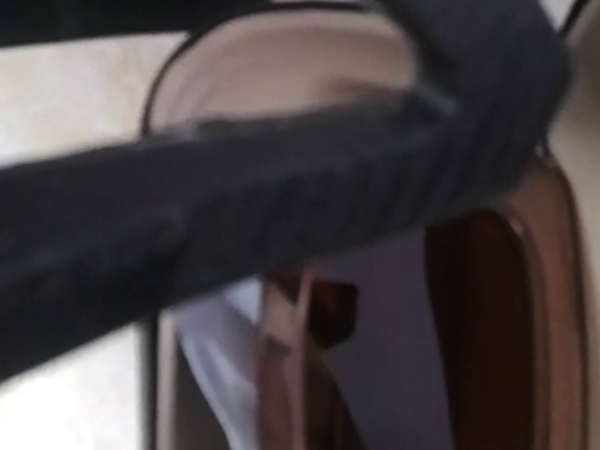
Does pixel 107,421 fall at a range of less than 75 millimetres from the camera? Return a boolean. false
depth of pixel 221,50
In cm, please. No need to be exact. Roughly 10 centimetres from the viewpoint.
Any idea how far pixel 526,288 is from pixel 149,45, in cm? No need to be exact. approx 8 centimetres
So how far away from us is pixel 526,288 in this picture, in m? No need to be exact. 0.11 metres, roughly.
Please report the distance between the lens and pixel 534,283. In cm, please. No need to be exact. Around 11 centimetres.
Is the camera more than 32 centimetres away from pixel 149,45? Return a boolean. false
